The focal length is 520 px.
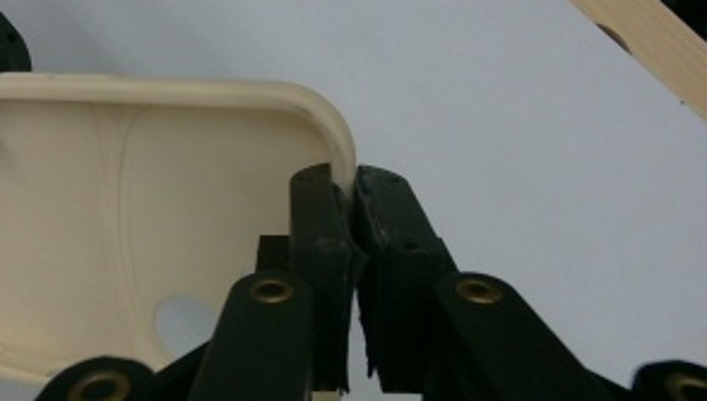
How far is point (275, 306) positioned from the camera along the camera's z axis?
6.7cm

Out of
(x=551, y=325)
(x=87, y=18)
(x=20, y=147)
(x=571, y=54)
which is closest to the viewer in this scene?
(x=20, y=147)

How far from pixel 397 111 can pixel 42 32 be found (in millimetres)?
186

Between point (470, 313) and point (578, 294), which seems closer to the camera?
point (470, 313)

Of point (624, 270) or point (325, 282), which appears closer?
point (325, 282)

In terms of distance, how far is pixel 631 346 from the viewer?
289 mm

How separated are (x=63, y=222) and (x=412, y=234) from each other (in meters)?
0.099

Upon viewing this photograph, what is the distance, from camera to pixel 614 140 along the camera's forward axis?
32.6cm

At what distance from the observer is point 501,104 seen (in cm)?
31.0

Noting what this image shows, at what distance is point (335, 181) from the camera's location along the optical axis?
0.327ft

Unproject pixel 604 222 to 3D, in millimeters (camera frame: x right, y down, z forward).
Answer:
(139, 12, 307)

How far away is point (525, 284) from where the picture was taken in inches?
11.02

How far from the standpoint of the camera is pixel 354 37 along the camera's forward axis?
29.3 cm

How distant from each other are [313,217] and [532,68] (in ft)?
0.916

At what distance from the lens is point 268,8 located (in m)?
0.282

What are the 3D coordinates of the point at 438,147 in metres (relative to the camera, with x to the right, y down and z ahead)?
(0.045, -0.029, 0.288)

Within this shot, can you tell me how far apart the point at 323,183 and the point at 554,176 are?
0.787ft

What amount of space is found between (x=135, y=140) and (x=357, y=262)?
61 mm

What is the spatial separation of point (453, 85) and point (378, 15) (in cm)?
5.9

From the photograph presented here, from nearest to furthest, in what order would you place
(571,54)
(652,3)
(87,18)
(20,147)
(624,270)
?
(20,147)
(87,18)
(624,270)
(571,54)
(652,3)

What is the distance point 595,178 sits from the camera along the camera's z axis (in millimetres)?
313

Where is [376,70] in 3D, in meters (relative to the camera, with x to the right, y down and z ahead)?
(0.012, -0.072, 0.291)
